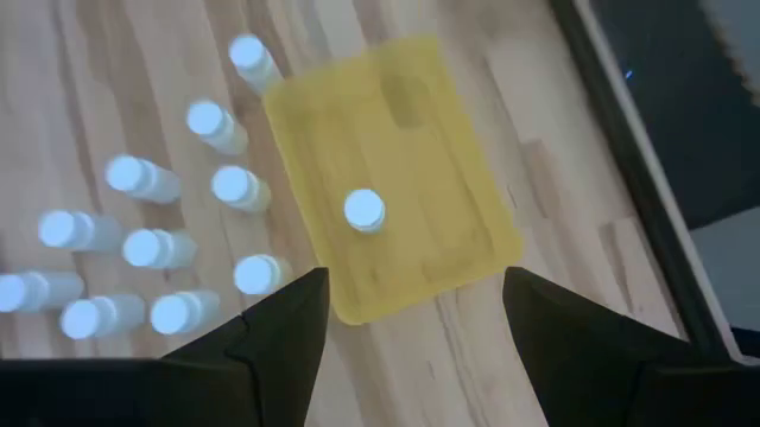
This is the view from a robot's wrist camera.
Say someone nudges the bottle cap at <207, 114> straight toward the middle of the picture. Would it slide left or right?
right
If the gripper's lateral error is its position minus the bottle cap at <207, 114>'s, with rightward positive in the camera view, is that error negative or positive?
positive
